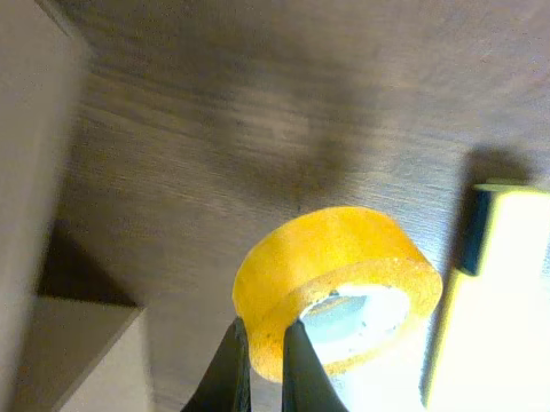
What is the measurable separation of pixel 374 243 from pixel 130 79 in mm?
115

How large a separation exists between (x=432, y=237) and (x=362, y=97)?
0.062 meters

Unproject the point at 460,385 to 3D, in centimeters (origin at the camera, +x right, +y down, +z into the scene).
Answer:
(7.7, 7.4, 15.4)

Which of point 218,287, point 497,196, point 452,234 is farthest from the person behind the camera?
point 218,287

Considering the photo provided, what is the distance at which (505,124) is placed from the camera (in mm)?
133

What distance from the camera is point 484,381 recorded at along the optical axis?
152 mm

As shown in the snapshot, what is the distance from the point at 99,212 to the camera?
0.551 ft

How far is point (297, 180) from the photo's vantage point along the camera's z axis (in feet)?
0.493

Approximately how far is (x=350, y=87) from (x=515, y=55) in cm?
5.5

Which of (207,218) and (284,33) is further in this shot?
(207,218)

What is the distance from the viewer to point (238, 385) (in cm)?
7.2

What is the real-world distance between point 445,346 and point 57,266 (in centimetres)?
18.3

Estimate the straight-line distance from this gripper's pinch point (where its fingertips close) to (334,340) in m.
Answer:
0.028

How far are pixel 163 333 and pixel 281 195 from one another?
0.096 meters

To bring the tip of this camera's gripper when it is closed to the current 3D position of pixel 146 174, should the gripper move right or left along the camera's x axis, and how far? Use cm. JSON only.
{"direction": "left", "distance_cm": 5.4}

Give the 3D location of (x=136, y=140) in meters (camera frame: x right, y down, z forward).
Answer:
(-0.058, -0.028, 0.154)

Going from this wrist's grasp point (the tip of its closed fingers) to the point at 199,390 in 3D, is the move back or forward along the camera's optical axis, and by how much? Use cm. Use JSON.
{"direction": "back", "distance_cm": 3.3}

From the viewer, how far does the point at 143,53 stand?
0.142 m

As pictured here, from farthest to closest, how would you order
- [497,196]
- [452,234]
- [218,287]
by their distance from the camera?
1. [218,287]
2. [452,234]
3. [497,196]

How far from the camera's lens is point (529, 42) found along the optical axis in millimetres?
124

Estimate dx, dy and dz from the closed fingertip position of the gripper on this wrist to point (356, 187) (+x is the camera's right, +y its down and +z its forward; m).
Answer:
(0.034, -0.042, 0.053)

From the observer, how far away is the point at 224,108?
14.5 centimetres

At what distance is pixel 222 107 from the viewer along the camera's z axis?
14.5 centimetres

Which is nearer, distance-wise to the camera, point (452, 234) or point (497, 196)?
point (497, 196)

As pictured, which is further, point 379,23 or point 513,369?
point 513,369

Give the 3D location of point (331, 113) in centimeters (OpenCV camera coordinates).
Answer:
(2.1, -3.5, 14.0)

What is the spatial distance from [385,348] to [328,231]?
47 millimetres
